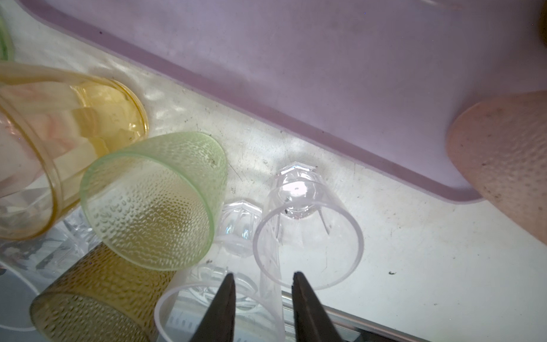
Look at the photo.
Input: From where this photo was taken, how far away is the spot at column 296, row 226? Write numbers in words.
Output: twenty centimetres
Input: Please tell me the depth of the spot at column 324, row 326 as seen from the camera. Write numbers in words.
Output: six centimetres
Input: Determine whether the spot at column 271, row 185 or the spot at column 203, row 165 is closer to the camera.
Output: the spot at column 203, row 165
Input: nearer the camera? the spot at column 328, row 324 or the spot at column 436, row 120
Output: the spot at column 328, row 324
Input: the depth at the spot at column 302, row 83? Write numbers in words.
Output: fifteen centimetres
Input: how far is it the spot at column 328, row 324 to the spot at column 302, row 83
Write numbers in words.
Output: thirteen centimetres
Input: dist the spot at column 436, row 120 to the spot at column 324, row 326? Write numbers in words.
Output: sixteen centimetres
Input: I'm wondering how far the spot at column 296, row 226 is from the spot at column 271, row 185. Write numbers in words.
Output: five centimetres
